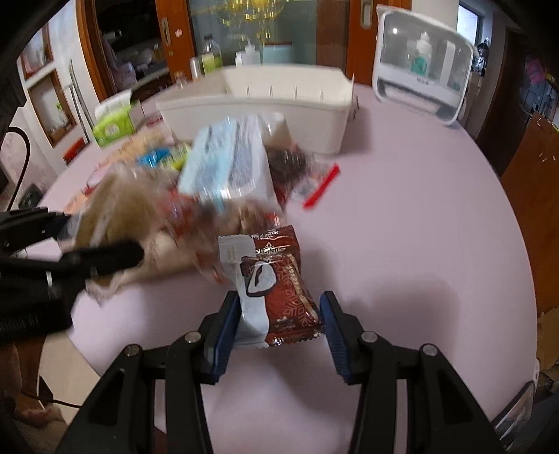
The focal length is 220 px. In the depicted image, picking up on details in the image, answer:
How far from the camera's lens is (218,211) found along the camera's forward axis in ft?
0.705

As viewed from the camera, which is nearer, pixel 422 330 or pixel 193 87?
pixel 422 330

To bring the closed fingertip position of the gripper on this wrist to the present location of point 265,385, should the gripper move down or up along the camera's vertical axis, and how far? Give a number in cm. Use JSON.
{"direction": "down", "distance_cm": 7.3}

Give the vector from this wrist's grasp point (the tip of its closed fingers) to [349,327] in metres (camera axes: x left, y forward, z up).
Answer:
(-0.028, -0.048, 0.000)

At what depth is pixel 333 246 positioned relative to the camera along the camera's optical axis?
20.0 cm

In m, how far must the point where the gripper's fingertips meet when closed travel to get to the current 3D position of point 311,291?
0.054

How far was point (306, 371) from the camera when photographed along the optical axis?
5.49 inches

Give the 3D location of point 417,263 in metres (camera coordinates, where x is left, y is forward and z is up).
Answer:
(-0.140, 0.185, -0.023)

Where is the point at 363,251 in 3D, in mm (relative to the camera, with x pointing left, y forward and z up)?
(-81, 195, -11)

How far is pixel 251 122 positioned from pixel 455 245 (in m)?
0.286

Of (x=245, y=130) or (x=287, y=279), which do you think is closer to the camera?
(x=287, y=279)

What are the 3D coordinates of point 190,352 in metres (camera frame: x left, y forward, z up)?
(0.033, 0.066, -0.041)

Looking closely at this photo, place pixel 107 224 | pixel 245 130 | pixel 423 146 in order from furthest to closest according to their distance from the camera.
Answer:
pixel 423 146 > pixel 245 130 > pixel 107 224

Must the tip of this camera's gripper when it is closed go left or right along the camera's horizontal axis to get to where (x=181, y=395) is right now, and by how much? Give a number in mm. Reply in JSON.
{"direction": "left", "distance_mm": 30}

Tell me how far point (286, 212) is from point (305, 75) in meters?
0.353

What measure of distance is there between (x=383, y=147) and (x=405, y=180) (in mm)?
85

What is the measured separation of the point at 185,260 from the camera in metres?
0.181

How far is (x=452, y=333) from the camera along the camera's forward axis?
0.140 m

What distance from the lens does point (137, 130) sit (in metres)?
0.404

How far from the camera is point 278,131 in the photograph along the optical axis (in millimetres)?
250

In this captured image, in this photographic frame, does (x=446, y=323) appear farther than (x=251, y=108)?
No

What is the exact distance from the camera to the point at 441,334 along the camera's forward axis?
0.142m

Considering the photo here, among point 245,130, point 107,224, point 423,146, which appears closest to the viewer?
point 107,224

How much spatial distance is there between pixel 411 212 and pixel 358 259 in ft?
0.340

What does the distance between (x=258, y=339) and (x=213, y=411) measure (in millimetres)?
97

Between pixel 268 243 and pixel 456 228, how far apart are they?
0.245m

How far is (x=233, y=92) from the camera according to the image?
0.428 metres
